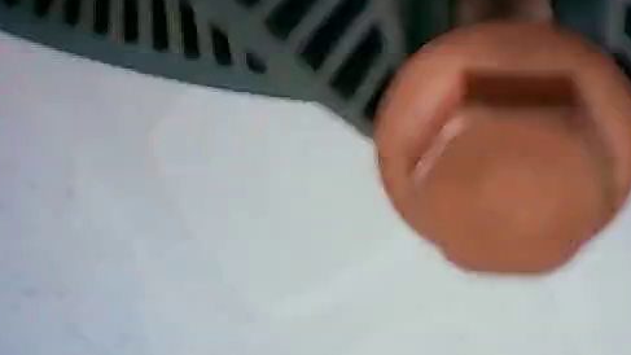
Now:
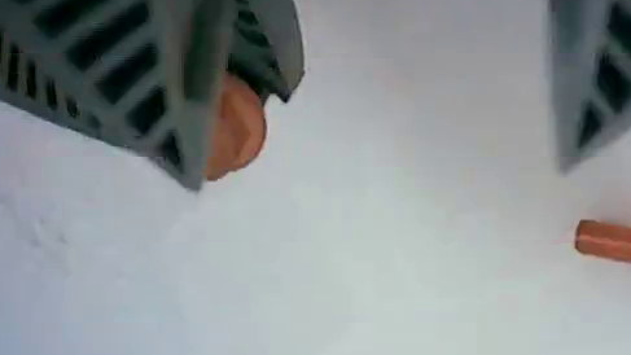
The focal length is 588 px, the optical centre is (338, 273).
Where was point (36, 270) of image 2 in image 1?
out of view
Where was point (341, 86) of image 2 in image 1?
out of view
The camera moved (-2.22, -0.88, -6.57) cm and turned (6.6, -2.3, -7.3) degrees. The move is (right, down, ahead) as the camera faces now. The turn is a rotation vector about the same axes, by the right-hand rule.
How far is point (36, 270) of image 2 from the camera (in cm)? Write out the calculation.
In image 1: out of view, so can't triangulate
Depth by eye ≈ 27.8 cm
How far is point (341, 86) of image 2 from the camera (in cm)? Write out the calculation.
In image 1: out of view, so can't triangulate
Depth by eye ≈ 33.3 cm
